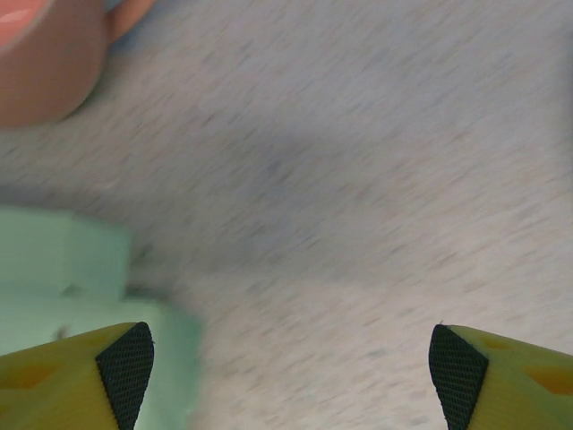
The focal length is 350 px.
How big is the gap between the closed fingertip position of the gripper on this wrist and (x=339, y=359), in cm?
10.2

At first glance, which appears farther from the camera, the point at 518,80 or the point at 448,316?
the point at 518,80

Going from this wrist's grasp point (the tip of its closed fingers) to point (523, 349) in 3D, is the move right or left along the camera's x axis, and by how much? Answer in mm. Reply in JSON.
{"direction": "right", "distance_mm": 49}

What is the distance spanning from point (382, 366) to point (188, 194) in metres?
0.141

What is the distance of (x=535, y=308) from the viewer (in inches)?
7.62

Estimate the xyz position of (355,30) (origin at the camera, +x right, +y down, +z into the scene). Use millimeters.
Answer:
(46, -123, 230)

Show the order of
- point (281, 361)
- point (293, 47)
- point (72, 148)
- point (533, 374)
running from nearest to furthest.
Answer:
point (533, 374)
point (281, 361)
point (72, 148)
point (293, 47)

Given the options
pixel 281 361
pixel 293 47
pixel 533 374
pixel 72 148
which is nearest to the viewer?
pixel 533 374

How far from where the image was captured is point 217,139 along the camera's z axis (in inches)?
8.17

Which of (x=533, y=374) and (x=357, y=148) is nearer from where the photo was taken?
(x=533, y=374)

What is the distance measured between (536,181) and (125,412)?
241 millimetres

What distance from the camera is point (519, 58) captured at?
0.232m

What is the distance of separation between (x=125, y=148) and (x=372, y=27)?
0.177m

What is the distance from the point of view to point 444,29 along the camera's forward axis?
234 millimetres

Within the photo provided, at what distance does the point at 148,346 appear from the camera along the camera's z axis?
0.302 ft

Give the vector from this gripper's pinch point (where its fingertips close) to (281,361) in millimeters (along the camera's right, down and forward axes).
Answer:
(-4, 42, 88)

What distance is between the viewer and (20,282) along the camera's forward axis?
18.3 cm

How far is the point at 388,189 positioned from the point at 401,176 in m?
0.012

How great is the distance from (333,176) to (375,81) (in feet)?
0.235

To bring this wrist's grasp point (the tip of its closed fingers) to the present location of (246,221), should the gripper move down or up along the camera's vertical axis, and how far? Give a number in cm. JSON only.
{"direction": "up", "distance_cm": 3.0}

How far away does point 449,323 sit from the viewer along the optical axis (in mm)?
189

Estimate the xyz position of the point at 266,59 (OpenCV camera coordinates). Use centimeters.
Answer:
(-1.3, -9.9, 22.2)

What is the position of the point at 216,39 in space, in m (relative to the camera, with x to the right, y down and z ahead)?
(-0.045, -0.113, 0.223)

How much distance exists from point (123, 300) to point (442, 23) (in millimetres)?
266

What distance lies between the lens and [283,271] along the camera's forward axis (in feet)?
0.628

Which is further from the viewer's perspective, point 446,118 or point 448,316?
point 446,118

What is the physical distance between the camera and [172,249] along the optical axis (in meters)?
0.191
